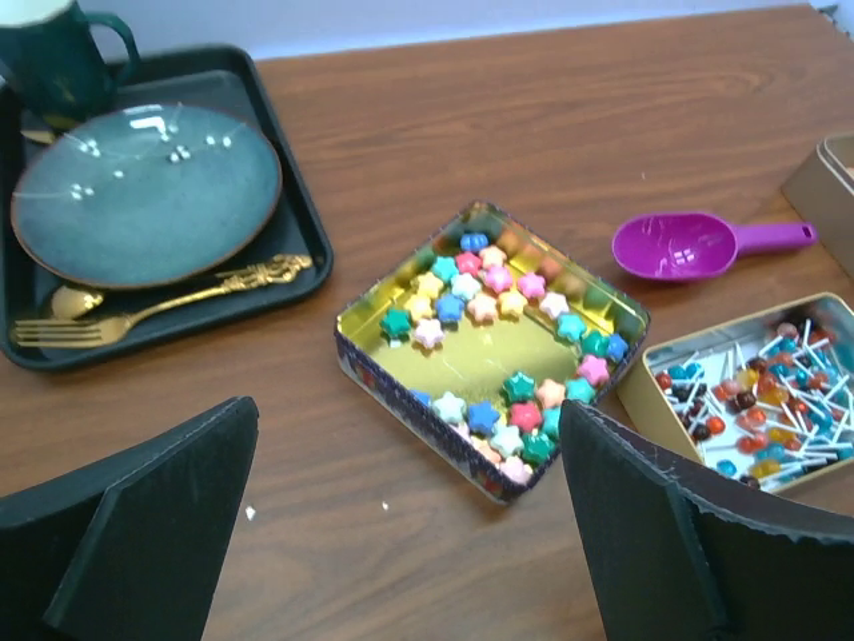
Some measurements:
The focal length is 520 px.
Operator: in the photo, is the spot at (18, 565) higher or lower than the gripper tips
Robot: Lower
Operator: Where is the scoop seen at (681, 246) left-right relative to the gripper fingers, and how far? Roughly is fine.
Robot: 23 cm to the right
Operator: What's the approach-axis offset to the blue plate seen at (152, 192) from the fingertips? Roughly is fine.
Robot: 31 cm
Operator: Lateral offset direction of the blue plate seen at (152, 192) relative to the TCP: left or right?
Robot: Left
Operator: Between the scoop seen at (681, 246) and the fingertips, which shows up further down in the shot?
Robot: The fingertips
